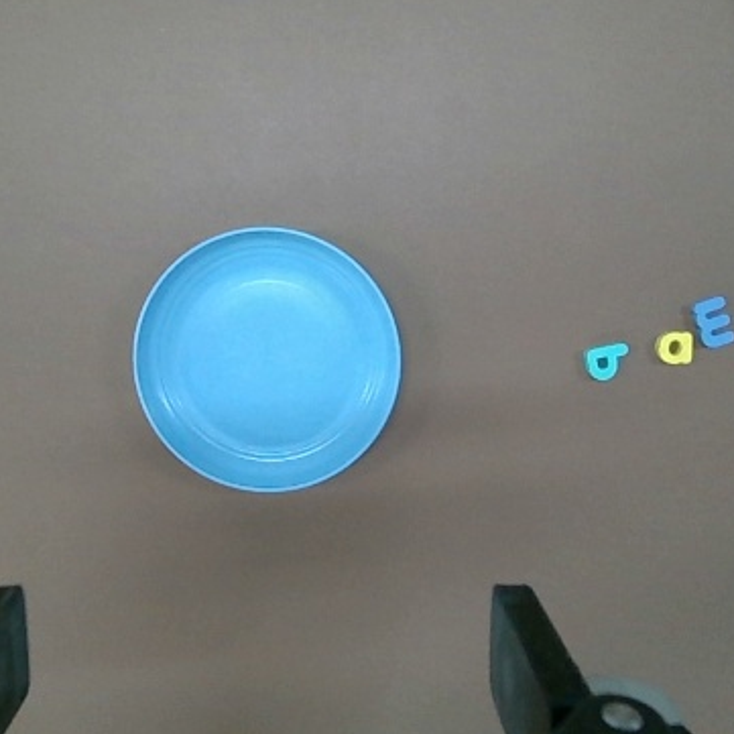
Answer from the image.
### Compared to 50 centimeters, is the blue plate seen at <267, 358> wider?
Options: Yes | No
No

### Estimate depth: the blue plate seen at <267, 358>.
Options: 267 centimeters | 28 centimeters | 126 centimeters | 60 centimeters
60 centimeters

